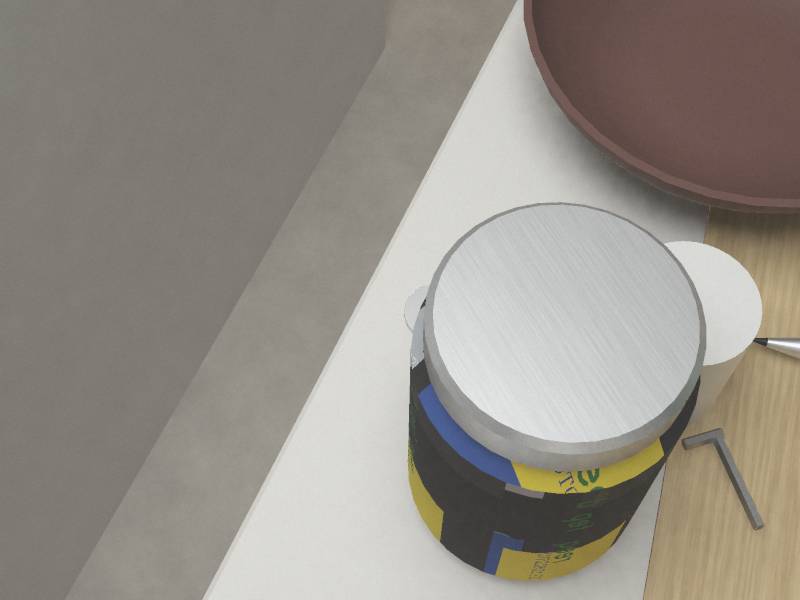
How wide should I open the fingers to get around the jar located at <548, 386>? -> 6.7 centimetres.
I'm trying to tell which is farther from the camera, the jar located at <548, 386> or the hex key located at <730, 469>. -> The hex key.
